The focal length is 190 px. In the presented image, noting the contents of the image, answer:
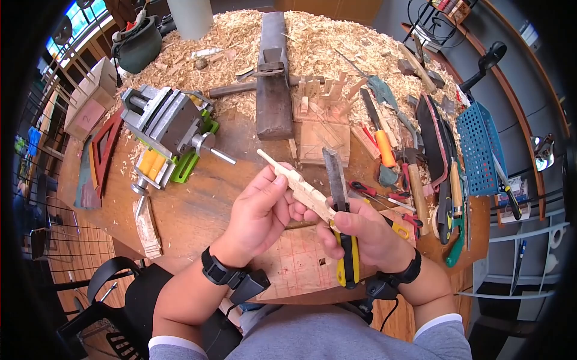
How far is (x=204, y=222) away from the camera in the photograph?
0.288 meters

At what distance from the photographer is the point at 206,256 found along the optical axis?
0.218 meters

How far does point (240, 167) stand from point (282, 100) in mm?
137

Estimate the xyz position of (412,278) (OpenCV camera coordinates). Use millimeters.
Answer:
(181, 152, 213)

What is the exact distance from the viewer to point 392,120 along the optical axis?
0.359 metres

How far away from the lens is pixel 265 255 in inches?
10.82

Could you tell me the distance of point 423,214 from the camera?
312mm

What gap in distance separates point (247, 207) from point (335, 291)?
0.221 meters

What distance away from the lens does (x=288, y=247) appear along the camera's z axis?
28.1 cm

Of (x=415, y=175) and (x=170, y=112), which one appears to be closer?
(x=170, y=112)

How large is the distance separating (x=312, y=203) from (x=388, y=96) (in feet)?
1.145

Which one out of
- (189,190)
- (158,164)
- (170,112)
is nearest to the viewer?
(170,112)

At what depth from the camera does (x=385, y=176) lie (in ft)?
1.040

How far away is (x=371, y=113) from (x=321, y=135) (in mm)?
140

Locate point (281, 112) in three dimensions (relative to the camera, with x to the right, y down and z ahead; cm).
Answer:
(-2.3, -11.5, 29.6)

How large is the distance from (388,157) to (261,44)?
36.9cm

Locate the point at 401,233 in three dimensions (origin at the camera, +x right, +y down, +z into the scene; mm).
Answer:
(204, 103, 303)

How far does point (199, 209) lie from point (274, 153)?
0.167m

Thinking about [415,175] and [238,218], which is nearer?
[238,218]

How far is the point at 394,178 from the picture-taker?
31.9cm

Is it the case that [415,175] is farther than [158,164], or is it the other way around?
[415,175]

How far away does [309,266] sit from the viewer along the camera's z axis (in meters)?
0.279

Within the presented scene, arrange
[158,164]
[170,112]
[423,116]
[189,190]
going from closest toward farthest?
1. [170,112]
2. [158,164]
3. [189,190]
4. [423,116]
